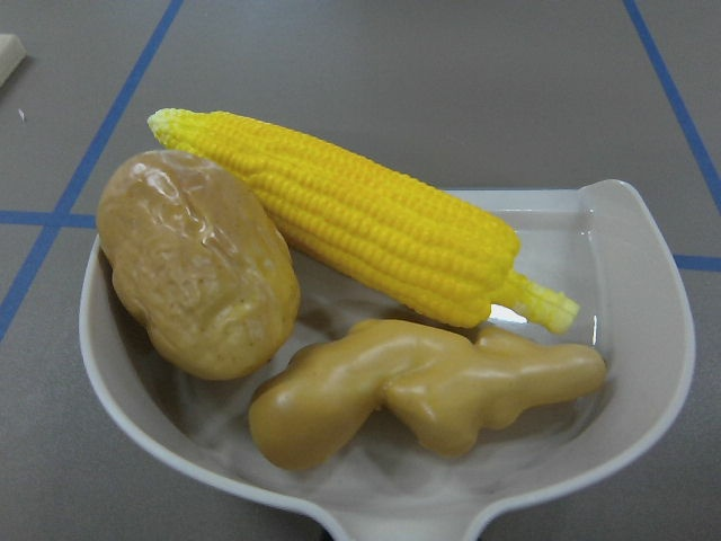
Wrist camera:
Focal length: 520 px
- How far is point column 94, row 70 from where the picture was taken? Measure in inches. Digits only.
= 15.4
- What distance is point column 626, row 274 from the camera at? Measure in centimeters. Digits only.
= 22.0
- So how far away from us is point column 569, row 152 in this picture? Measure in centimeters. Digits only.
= 34.2
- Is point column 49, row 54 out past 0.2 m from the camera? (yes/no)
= Yes.
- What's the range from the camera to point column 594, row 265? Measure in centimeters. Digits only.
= 26.2
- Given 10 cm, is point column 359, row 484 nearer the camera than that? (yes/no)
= No.
